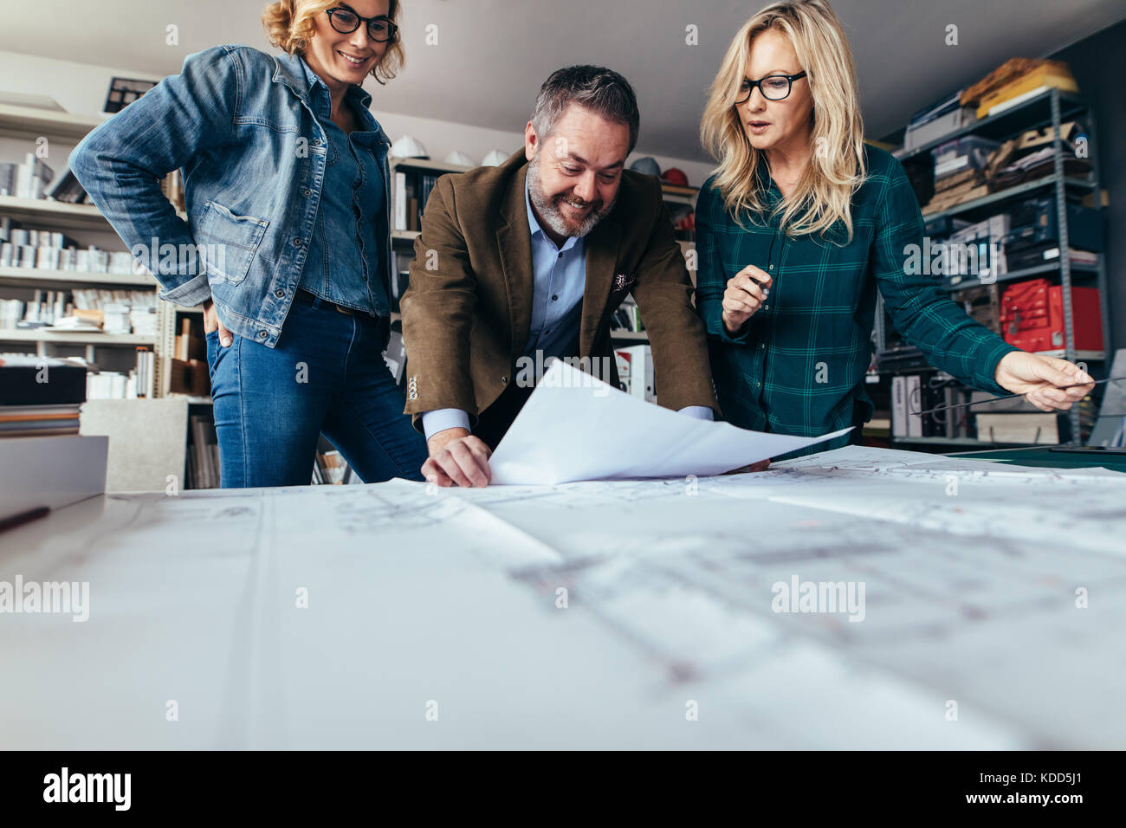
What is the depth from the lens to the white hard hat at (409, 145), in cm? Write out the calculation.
Edges: (390, 153), (427, 154)
True size across the view ~ 20.9 cm
Size in the image = sqrt((427 - 390)**2 + (154 - 153)**2) = 37 px
Focal length ~ 630 px
Depth = focal length * true size / size in the image = 630 * 20.9 / 37 = 355.9 cm
